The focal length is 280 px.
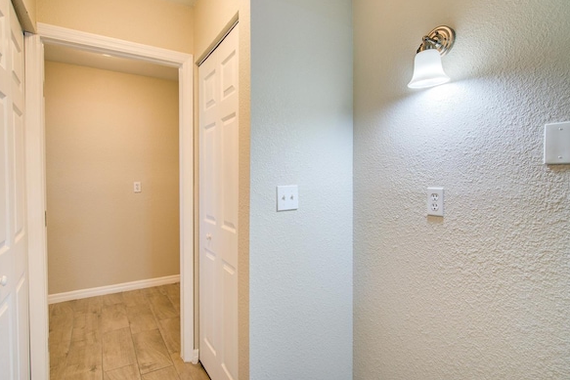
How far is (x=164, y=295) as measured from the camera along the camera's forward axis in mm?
3047

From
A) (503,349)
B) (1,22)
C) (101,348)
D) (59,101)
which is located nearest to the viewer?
(503,349)

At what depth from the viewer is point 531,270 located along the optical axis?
82cm

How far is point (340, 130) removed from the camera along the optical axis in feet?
4.51

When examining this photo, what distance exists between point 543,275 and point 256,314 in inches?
38.8

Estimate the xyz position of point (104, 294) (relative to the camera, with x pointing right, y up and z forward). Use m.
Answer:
(-1.93, -1.11, 3.03)

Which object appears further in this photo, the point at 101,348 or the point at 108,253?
the point at 108,253

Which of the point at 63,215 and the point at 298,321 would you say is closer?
the point at 298,321

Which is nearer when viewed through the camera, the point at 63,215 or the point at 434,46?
the point at 434,46

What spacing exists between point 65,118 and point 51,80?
0.37 m

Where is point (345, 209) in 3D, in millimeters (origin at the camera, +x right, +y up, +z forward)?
(301, -96, 1405)

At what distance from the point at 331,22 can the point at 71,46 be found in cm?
151

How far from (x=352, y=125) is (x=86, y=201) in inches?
113

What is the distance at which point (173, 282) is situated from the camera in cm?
339

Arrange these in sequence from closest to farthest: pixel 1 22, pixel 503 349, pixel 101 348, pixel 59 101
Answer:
pixel 503 349
pixel 1 22
pixel 101 348
pixel 59 101

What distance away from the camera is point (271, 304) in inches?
48.9

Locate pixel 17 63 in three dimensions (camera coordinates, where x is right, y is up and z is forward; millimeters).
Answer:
(-1299, 613, 1351)

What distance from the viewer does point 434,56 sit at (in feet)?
3.06

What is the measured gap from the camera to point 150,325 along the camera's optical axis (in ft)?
7.99

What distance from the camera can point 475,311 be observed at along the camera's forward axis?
0.95 m

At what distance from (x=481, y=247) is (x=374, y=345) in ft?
2.31

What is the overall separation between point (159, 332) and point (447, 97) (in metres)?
2.57

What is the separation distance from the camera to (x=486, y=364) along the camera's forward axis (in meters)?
0.93
